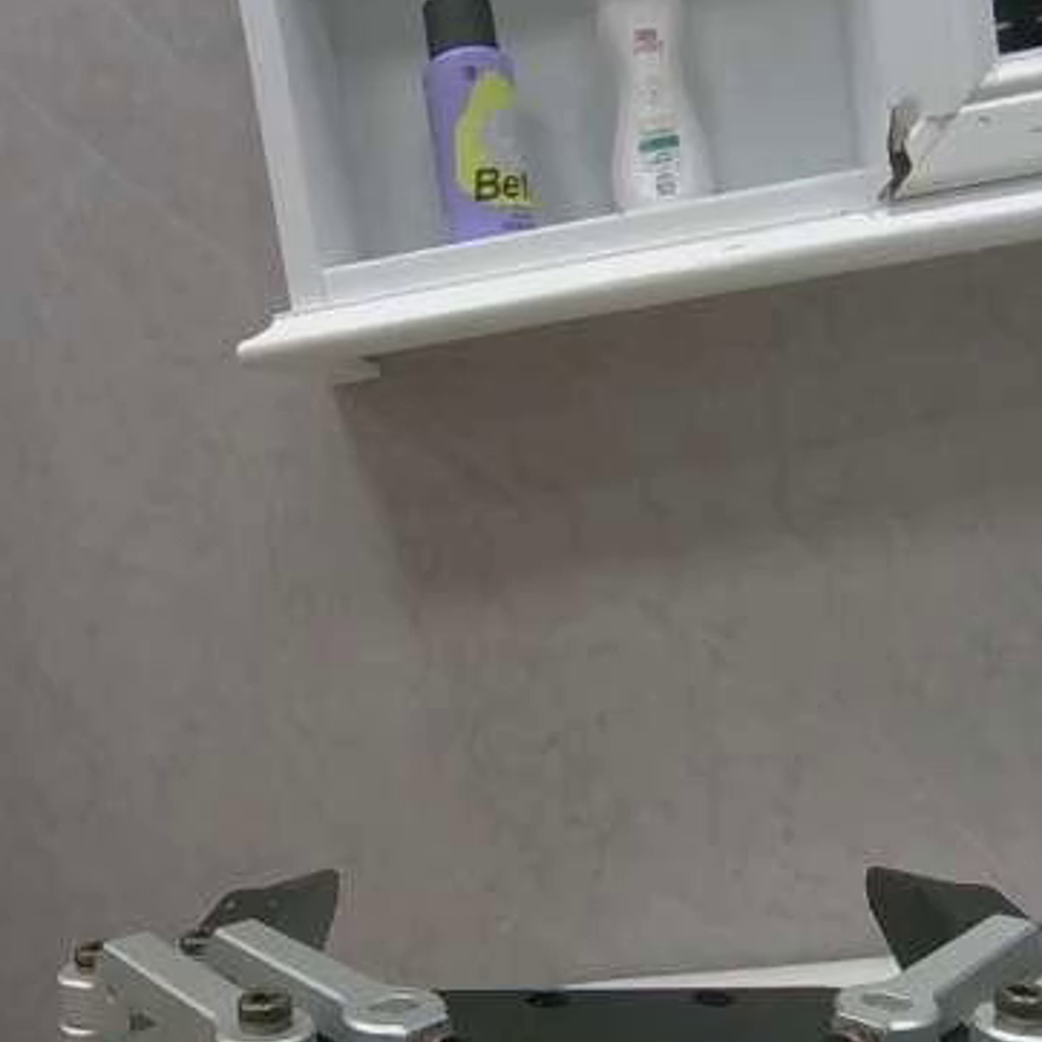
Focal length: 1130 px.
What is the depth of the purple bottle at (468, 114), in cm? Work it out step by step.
Physical span ≈ 3.8 cm
Opposite edges: (434, 120), (513, 107)
Span in pixels = √((513 - 434)² + (120 - 107)²) = 80 px
Distance from the camera = focal length × physical span / span in pixels = 1130 × 3.8 / 80 = 53.7 cm
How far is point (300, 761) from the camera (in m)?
0.671
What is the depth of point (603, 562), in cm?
62.8
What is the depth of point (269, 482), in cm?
64.9
